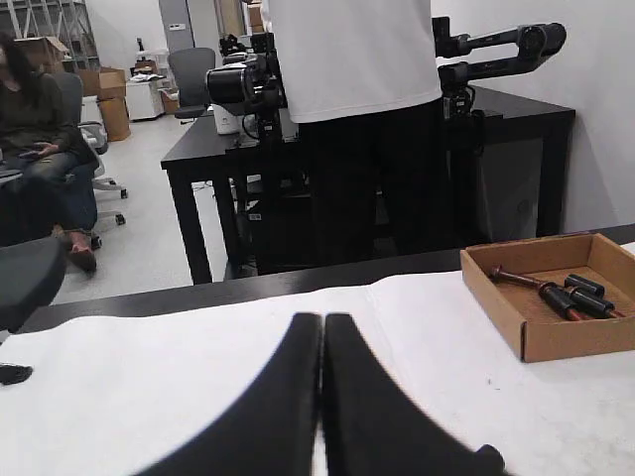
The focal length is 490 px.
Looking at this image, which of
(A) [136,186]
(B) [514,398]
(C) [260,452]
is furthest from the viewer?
(A) [136,186]

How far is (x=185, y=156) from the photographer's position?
131.9cm

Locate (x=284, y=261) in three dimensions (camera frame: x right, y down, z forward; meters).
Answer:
(-0.141, 0.184, 2.018)

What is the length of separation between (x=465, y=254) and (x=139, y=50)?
609.4 centimetres

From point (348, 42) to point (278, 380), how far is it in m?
1.041

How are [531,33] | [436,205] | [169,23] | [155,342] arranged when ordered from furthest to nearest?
1. [169,23]
2. [436,205]
3. [531,33]
4. [155,342]

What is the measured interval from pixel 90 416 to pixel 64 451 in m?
0.038

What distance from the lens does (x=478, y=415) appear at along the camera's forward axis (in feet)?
1.204

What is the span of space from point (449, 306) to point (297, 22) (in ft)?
2.498

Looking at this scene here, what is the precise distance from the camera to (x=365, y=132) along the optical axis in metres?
1.160

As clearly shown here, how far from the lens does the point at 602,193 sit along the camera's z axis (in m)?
1.232

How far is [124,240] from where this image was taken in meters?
2.948

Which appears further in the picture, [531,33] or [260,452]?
[531,33]

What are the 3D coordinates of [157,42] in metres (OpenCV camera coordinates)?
(-1.890, -2.052, 5.792)

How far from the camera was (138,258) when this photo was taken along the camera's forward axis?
2676 mm

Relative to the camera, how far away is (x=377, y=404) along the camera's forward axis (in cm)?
7.7

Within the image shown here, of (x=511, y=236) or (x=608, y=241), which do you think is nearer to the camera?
(x=608, y=241)

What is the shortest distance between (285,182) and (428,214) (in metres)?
1.009

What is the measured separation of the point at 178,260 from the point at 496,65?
192.4cm

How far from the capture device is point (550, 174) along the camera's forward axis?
1374 mm

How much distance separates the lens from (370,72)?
106.6 centimetres

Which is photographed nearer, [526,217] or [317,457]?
[317,457]

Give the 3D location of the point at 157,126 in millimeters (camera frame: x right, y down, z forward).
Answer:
(-1915, -1075, 5848)
